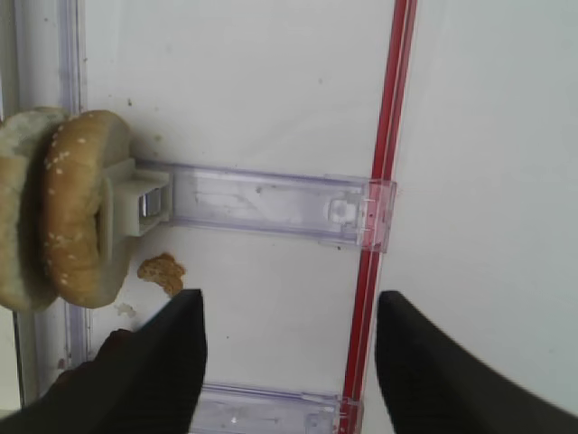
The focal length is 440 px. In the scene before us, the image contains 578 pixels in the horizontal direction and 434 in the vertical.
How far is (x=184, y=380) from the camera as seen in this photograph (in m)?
0.101

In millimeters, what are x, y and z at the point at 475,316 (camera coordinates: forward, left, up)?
(244, -101, -62)

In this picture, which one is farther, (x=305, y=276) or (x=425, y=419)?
(x=305, y=276)

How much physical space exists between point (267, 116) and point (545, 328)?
189mm

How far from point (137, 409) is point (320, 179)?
0.169m

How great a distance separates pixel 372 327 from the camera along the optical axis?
0.820 ft

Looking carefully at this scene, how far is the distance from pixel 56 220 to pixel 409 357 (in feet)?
0.434

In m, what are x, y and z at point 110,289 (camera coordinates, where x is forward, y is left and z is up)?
(0.190, 0.077, -0.037)

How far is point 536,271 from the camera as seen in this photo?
9.28 inches

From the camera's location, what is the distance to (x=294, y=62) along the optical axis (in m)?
0.218

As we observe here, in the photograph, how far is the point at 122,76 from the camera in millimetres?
225

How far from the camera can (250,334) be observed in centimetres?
25.6

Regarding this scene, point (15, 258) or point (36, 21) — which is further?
point (36, 21)

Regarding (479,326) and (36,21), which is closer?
(36,21)

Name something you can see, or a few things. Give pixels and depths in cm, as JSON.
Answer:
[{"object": "white worktop", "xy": [488, 181], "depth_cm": 22.6}, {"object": "domed sesame-speckled golden bun tops", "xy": [77, 208], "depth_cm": 16.1}]

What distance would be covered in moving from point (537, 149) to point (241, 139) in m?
0.148

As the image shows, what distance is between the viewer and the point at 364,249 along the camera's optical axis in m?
0.239

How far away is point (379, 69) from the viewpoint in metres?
0.216
